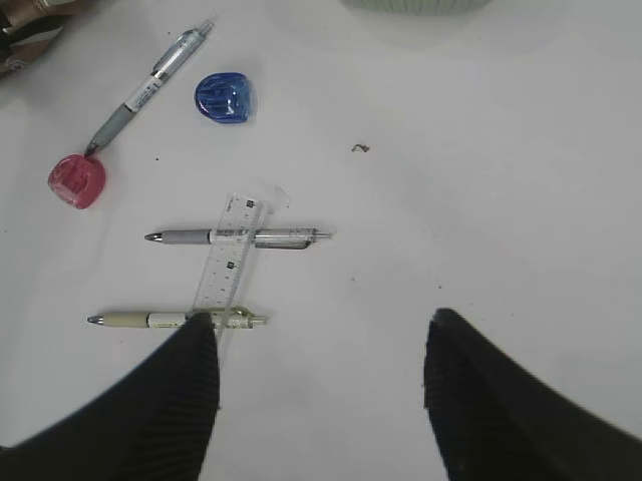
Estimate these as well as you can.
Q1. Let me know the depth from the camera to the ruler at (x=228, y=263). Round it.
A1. It's roughly 0.38 m from the lens.

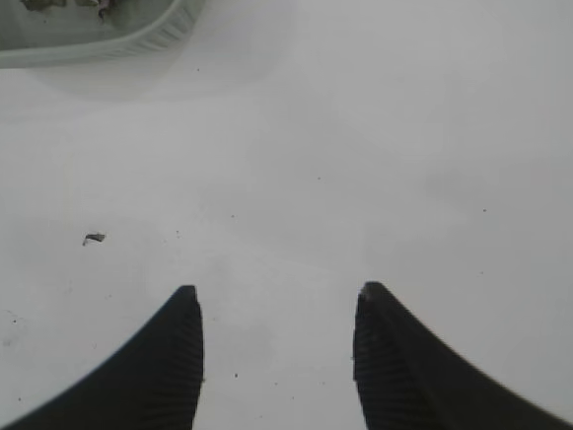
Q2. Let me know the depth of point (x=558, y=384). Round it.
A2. It's roughly 0.31 m from the lens.

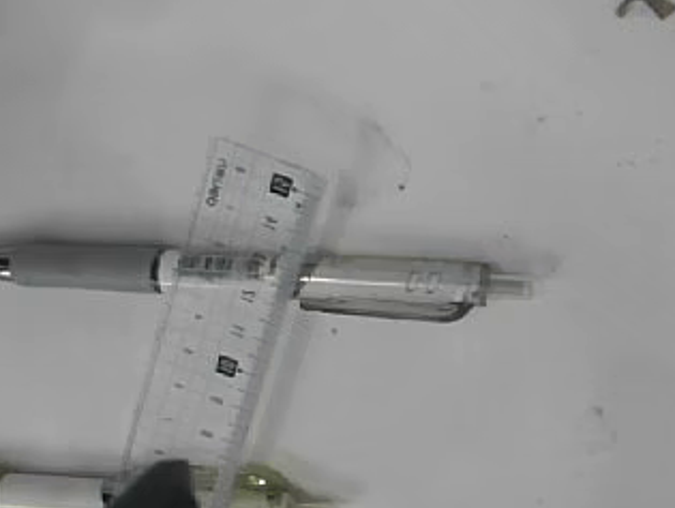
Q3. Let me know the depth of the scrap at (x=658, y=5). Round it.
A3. It's roughly 0.24 m from the lens.

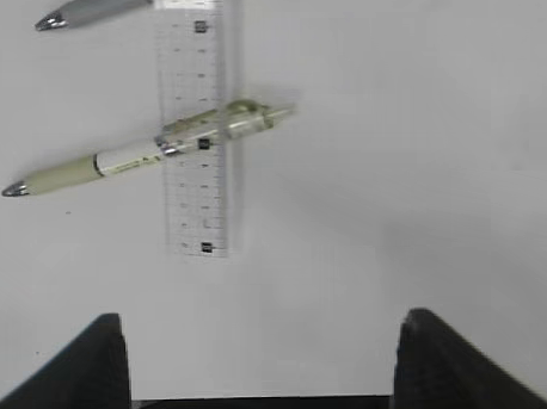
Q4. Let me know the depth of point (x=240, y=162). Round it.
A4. It's roughly 0.27 m from the lens.

